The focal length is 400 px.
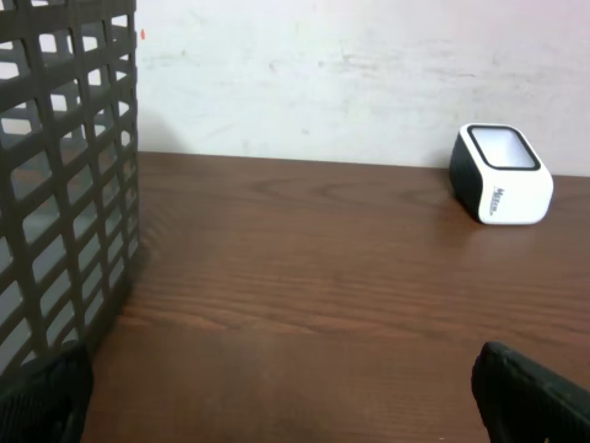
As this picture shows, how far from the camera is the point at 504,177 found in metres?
0.463

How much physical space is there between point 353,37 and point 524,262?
0.348 meters

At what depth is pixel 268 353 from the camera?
0.299 metres

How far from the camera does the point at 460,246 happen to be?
0.441 m

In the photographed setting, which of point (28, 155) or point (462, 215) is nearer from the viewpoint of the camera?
point (28, 155)

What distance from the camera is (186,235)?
423 mm

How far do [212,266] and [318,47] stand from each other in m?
0.338

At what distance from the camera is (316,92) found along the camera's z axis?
0.569 metres

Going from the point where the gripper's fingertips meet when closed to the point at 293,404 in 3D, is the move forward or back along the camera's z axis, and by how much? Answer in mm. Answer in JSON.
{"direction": "forward", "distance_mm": 170}

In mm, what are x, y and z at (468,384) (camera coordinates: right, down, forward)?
(125, 117, 290)

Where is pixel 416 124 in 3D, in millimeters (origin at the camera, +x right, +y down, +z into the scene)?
(178, -142, 594)

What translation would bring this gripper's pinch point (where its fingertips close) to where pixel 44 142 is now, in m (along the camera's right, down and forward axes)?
(-0.111, -0.070, 0.084)

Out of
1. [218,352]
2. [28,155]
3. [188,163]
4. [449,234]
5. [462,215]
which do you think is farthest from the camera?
[188,163]

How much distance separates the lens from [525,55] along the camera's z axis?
0.546 meters

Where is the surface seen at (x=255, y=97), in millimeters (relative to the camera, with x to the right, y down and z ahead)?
(-58, -177, 572)

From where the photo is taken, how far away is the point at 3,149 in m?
0.152

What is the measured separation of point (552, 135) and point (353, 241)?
393 mm

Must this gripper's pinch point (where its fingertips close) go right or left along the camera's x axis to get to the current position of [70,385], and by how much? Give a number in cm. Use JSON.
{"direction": "left", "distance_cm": 4.5}

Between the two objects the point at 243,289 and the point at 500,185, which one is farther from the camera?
the point at 500,185

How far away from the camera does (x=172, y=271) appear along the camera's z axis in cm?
37.2

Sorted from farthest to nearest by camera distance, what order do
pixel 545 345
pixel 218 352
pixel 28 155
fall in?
pixel 545 345, pixel 218 352, pixel 28 155

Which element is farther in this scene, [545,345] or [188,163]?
[188,163]

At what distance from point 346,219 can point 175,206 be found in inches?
8.03

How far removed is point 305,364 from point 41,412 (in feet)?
0.770

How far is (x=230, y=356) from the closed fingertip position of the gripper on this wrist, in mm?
214

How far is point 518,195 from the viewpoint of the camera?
1.538 feet

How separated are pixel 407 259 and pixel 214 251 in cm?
19.8
